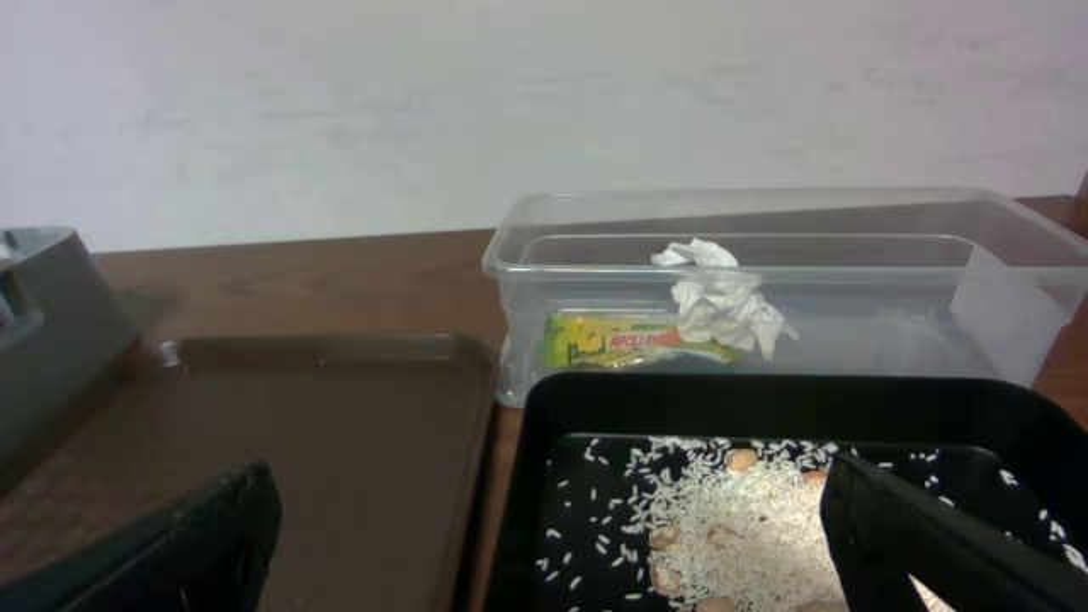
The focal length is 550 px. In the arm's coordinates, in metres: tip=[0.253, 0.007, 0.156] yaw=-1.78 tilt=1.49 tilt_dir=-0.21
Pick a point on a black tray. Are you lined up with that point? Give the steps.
Black tray: pixel (995, 425)
Spot straight below the gripper: below the image
Gap right in the image ≈ 0.233 m
Gap up in the image ≈ 0.161 m
Image right, in the arm's axes = (cos(yaw), sin(yaw)) = (cos(-1.78), sin(-1.78)) = (-0.208, -0.978)
Image up, in the arm's axes = (-sin(yaw), cos(yaw)) = (0.978, -0.208)
Move = gap right × image right + gap up × image up = 0.233 × (-0.208, -0.978) + 0.161 × (0.978, -0.208) = (0.109, -0.261) m
Goal = tip + move = (0.253, 0.007) + (0.109, -0.261) = (0.362, -0.254) m
Distance to move = √(0.109² + (-0.261)²) = 0.283 m
Lined up (within 0.02 m)? 0.283 ≥ 0.02, so no
